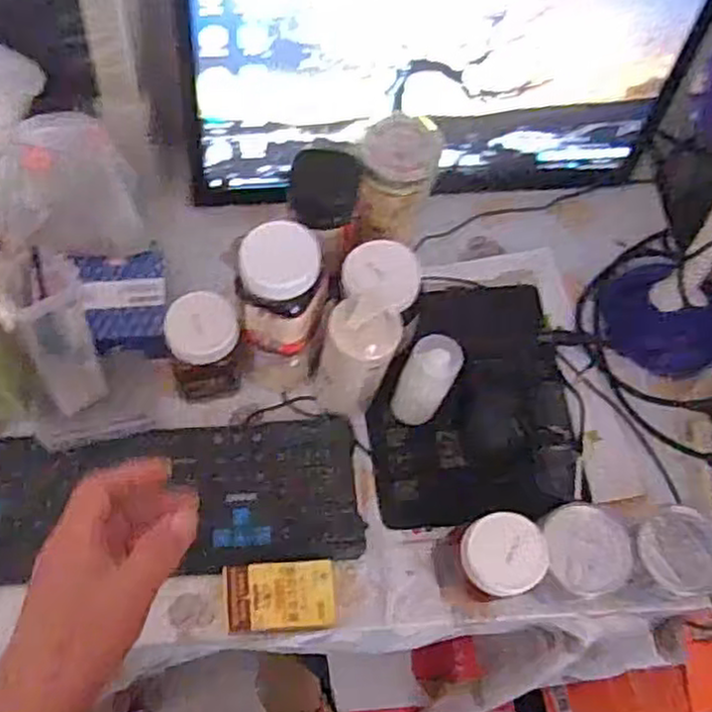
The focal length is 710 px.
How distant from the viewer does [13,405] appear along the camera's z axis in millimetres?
651

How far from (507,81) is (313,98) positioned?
196mm

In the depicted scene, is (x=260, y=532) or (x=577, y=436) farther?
(x=577, y=436)

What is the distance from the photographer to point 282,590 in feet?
1.938

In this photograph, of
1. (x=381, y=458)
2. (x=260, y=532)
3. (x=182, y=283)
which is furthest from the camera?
(x=182, y=283)

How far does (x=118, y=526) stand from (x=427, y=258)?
515mm

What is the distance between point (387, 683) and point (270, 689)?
0.201m

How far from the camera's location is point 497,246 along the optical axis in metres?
0.855

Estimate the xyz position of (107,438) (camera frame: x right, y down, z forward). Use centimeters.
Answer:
(-24.6, 8.3, 66.7)

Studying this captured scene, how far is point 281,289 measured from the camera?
0.589m

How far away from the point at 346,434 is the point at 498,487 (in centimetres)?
15.6

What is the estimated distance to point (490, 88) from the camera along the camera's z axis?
30.85 inches

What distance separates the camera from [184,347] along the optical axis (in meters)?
0.628

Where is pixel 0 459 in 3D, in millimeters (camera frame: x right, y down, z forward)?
(-341, 100, 632)

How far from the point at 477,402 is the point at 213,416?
26.7 cm

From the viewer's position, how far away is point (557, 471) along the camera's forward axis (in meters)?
0.724

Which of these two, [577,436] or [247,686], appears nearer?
[577,436]

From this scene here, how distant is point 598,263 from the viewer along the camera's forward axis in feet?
2.752

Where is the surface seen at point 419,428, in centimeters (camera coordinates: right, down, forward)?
(6.0, 7.7, 72.6)

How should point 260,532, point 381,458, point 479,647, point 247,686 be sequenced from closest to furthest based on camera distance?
1. point 260,532
2. point 381,458
3. point 479,647
4. point 247,686

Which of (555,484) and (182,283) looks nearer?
(555,484)

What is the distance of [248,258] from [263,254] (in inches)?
0.53

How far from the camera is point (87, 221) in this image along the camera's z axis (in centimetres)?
70.4
